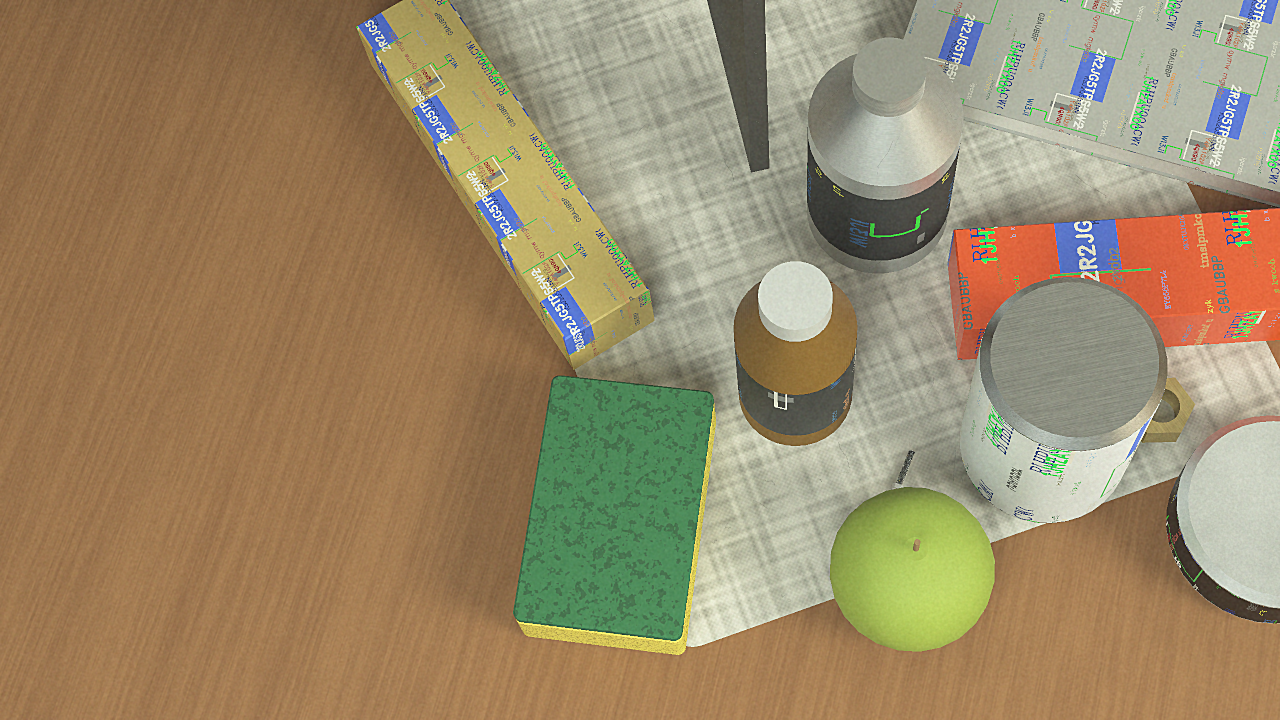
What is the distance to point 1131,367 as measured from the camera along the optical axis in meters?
0.781

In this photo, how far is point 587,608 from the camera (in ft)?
2.759

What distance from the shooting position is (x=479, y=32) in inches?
38.76

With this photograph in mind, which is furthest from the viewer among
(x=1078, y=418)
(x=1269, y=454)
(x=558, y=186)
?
(x=558, y=186)

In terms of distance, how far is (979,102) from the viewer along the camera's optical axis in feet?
3.062

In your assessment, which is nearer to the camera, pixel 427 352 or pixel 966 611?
pixel 966 611

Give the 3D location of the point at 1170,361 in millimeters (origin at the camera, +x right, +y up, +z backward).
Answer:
(240, -1, -897)

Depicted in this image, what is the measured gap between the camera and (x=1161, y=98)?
927 millimetres

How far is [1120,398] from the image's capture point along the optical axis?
777 millimetres

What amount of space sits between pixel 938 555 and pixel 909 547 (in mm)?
12

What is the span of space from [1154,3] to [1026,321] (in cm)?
23.6

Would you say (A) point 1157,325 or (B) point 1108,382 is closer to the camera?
(B) point 1108,382

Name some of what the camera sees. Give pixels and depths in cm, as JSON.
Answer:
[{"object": "sponge", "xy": [616, 515], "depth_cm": 85.5}]

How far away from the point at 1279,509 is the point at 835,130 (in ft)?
0.806

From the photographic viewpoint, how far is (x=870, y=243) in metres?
0.892

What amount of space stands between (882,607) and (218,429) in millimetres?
322

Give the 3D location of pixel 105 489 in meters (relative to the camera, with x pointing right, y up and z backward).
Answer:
(-0.247, -0.060, -0.913)

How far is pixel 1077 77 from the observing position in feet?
3.065
